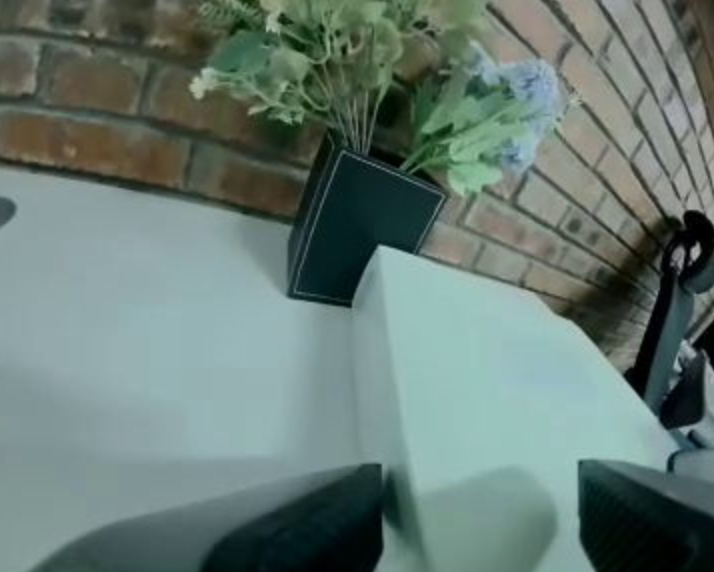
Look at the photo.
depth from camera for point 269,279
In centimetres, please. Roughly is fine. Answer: 26
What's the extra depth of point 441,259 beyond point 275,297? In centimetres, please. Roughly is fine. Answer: 17
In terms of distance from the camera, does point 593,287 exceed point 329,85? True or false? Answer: True.
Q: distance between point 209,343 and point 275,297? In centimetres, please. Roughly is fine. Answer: 7
